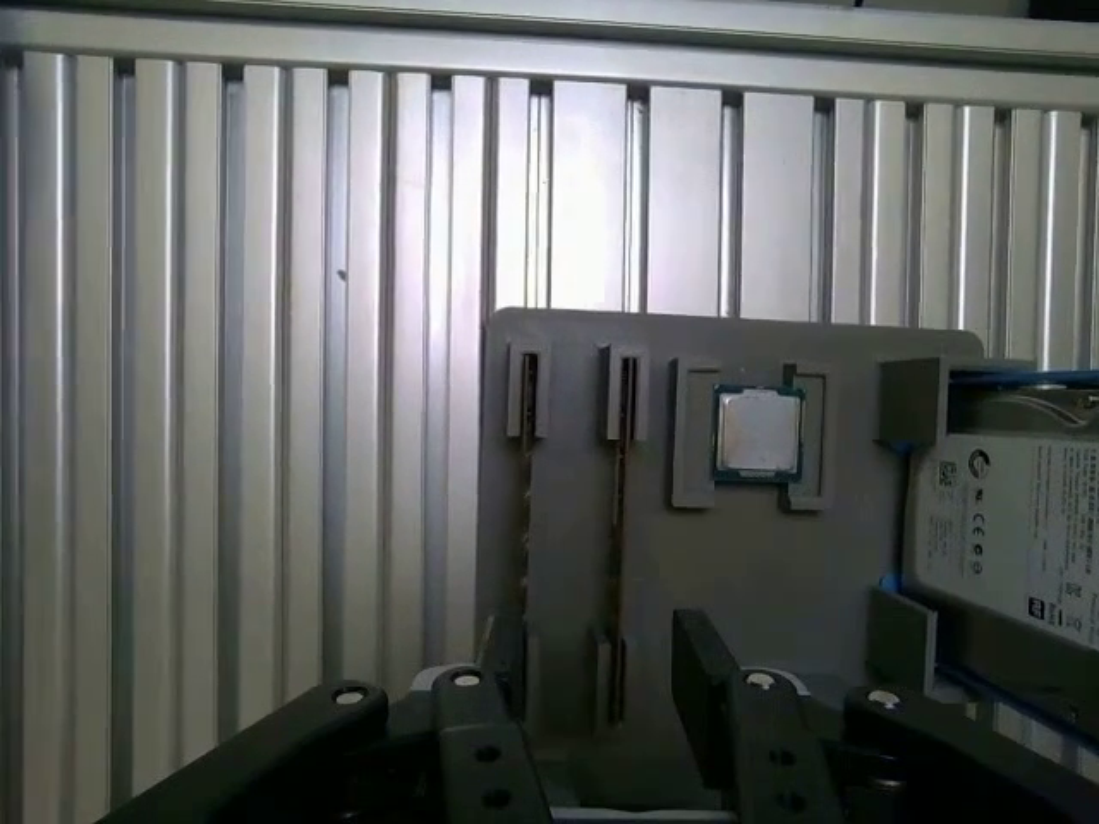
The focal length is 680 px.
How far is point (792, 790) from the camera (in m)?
0.079
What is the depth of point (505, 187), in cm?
26.8
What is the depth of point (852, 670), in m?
0.277
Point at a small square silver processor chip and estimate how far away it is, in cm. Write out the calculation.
Location: (758, 445)
Edges: (758, 388), (758, 481)
Span in pixels = 481 - 388 = 93 px
Real span ~ 3.6 cm
Distance = focal length * real span / span in pixels = 680 * 3.6 / 93 = 26.3 cm
